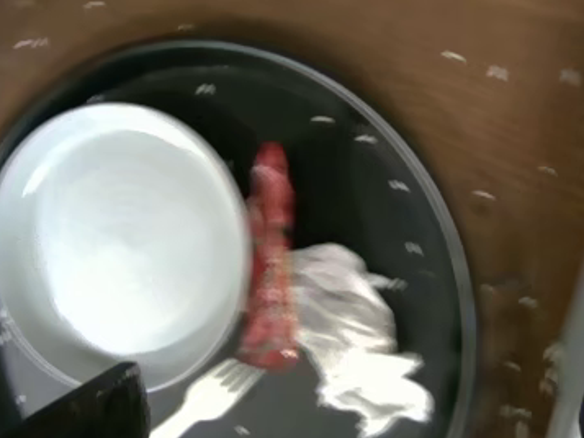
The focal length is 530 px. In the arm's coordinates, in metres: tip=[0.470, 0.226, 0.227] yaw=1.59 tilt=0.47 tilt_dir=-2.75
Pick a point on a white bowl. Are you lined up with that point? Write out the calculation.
White bowl: at (116, 231)
Where the gripper would land: (429, 261)
Gap right in the picture ≈ -0.209 m
Gap up in the picture ≈ 0.015 m
Picture right, in the arm's axes = (cos(yaw), sin(yaw)) = (cos(1.59), sin(1.59)) = (-0.019, 1.000)
Picture up, in the arm's axes = (-sin(yaw), cos(yaw)) = (-1.000, -0.019)
Move = gap right · picture right + gap up · picture up = -0.209 · (-0.019, 1.000) + 0.015 · (-1.000, -0.019) = (-0.011, -0.209) m
Goal = tip + move = (0.470, 0.226) + (-0.011, -0.209) = (0.459, 0.017) m
Length of the move = √((-0.011)² + (-0.209)²) = 0.209 m
Lined up (within 0.02 m)? 0.209 ≥ 0.02, so no
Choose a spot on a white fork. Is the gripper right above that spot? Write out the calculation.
White fork: at (221, 386)
Where the gripper would land: (429, 261)
Gap right in the picture ≈ -0.131 m
Gap up in the picture ≈ -0.083 m
Picture right, in the arm's axes = (cos(yaw), sin(yaw)) = (cos(1.59), sin(1.59)) = (-0.019, 1.000)
Picture up, in the arm's axes = (-sin(yaw), cos(yaw)) = (-1.000, -0.019)
Move = gap right · picture right + gap up · picture up = -0.131 · (-0.019, 1.000) + (-0.083) · (-1.000, -0.019) = (0.085, -0.129) m
Goal = tip + move = (0.470, 0.226) + (0.085, -0.129) = (0.555, 0.097) m
Length of the move = √(0.085² + (-0.129)²) = 0.154 m
Lined up (within 0.02 m)? 0.154 ≥ 0.02, so no
